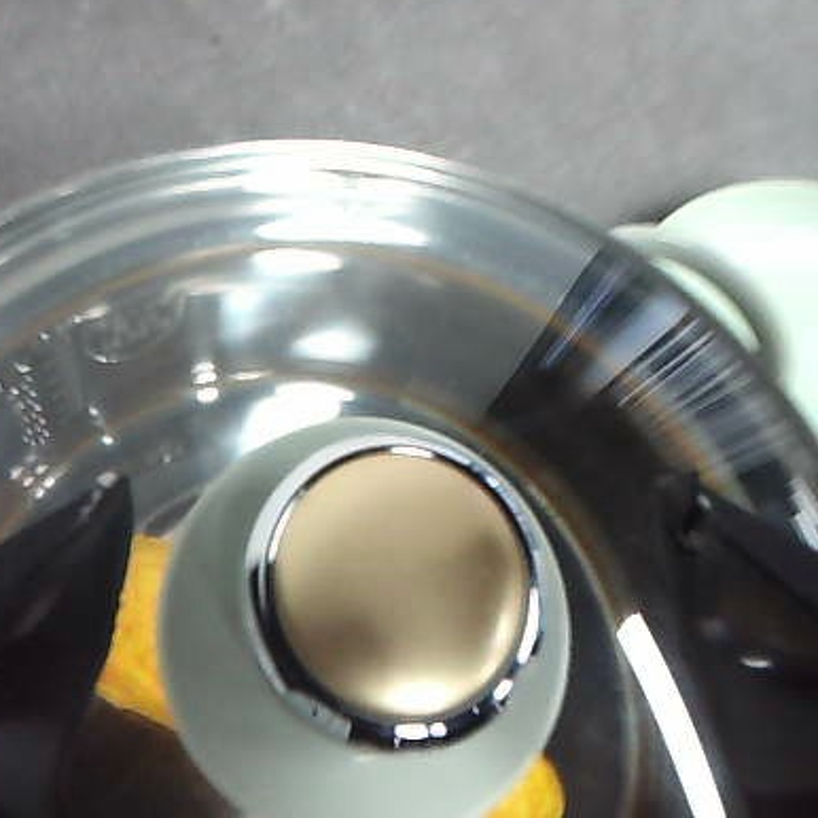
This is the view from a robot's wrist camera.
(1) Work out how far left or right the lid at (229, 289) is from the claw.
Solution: 4.2 cm left
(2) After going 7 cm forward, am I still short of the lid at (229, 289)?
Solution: yep
